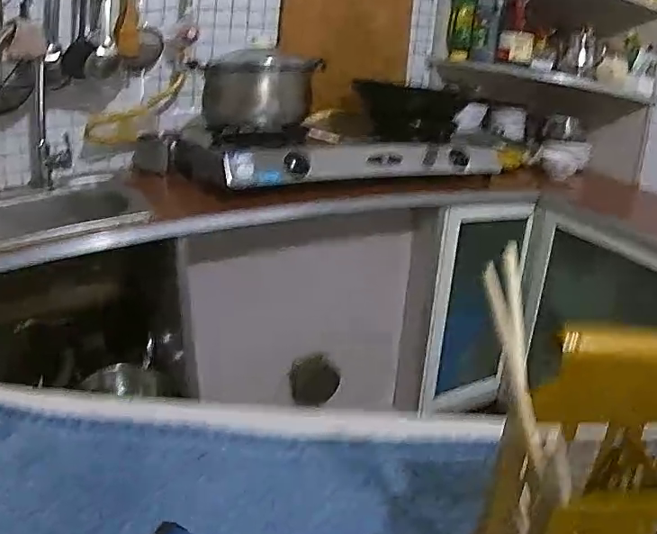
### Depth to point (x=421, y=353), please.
About 137 cm.

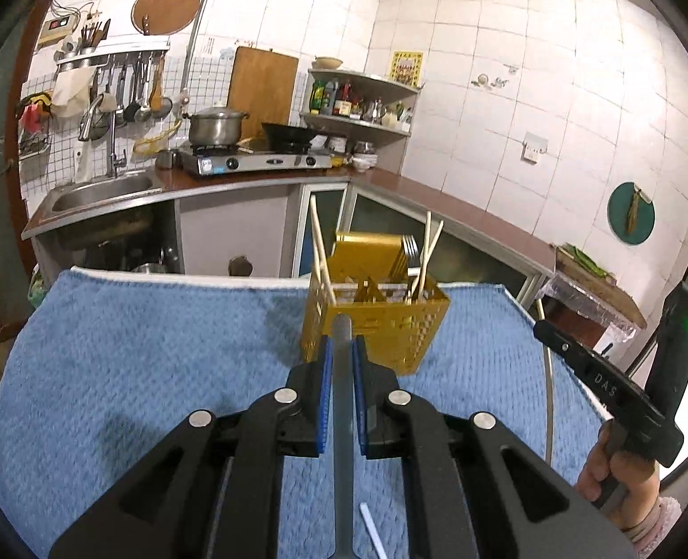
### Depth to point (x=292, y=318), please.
About 41 cm.

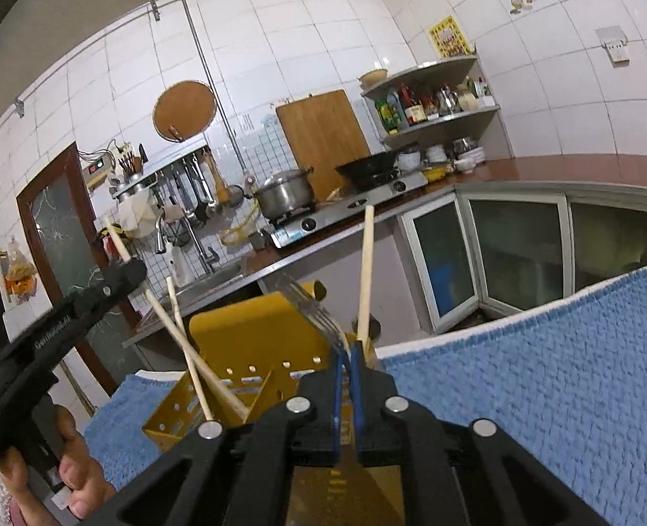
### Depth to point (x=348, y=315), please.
About 117 cm.

